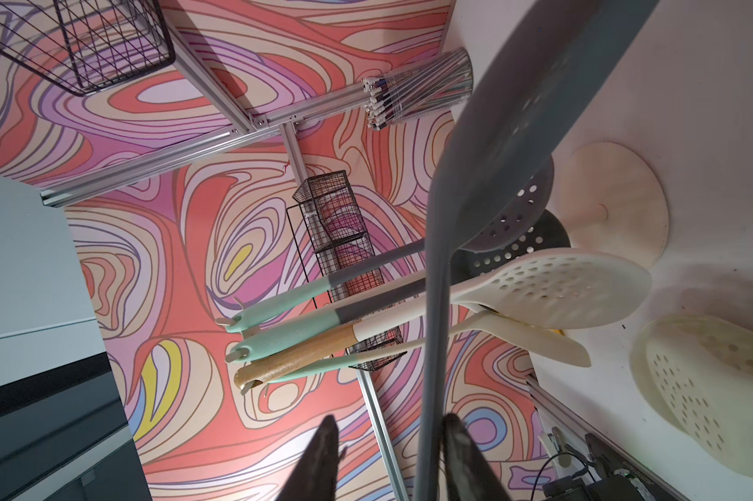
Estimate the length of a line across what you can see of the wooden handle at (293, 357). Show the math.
Real size ≈ 12.0 cm
Edges: (234, 382), (353, 333)
Size in the image = √((353 − 234)² + (382 − 333)²) = 129 px
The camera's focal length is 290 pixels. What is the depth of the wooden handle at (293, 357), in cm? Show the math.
Distance = focal length × real size ÷ size in the image = 290 × 12.0 ÷ 129 = 27.0 cm
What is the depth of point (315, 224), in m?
0.682
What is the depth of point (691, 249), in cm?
25.2
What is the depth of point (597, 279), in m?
0.226
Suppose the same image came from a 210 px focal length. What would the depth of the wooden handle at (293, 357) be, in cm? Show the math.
Distance = focal length × real size ÷ size in the image = 210 × 12.0 ÷ 129 = 19.5 cm
